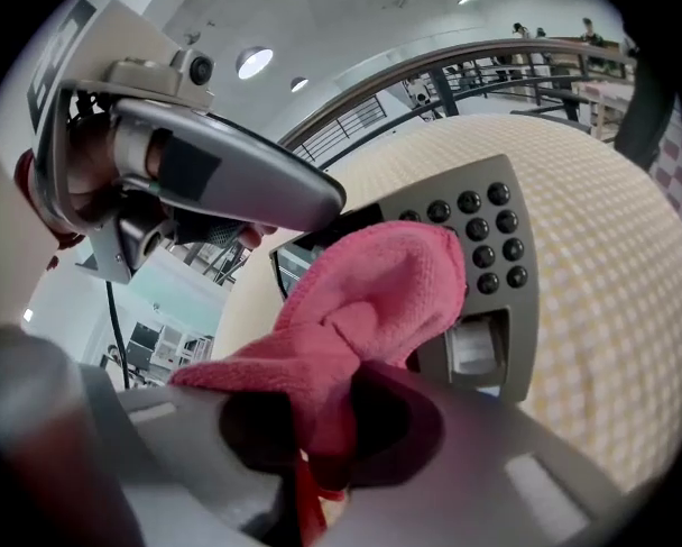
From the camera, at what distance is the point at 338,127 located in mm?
5852

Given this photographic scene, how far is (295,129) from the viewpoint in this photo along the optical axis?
678 millimetres

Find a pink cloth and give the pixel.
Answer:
(370, 302)

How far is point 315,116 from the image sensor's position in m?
0.635

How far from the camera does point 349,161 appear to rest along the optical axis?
1.856 ft

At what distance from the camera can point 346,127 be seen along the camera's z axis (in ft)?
19.517

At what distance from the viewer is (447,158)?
254 mm

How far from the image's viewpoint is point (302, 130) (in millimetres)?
678

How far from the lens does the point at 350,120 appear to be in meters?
5.729
